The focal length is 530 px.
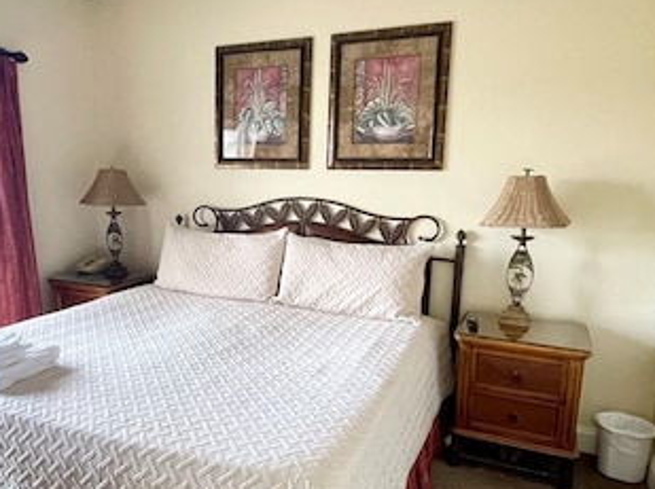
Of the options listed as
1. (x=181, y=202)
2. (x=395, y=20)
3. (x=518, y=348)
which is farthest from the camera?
(x=181, y=202)

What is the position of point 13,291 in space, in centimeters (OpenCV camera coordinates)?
(-198, 29, 306)

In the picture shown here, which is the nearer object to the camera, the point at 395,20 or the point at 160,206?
the point at 395,20

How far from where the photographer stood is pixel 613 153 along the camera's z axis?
8.97 feet

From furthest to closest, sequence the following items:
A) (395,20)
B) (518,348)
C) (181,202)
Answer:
(181,202), (395,20), (518,348)

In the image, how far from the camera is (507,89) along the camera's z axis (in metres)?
2.85

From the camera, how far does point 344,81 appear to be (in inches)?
121

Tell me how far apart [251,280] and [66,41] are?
2.12 m

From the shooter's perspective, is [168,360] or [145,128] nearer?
[168,360]

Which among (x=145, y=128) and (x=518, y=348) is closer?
(x=518, y=348)

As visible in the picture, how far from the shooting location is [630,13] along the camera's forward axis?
8.73ft

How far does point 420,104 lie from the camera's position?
117 inches

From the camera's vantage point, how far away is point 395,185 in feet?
10.1

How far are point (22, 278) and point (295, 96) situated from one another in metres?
2.04

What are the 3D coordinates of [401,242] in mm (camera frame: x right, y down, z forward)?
(378, -6, 3046)

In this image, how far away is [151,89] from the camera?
3.51 meters

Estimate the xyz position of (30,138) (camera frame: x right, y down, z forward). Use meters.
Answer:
(-1.94, -0.68, 3.21)

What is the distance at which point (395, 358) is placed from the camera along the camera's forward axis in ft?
7.03

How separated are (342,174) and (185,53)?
1.33 m

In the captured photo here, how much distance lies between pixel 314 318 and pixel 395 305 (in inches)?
15.9

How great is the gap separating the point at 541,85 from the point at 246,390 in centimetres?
210

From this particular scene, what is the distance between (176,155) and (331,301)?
61.2 inches

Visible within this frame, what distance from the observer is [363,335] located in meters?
2.43
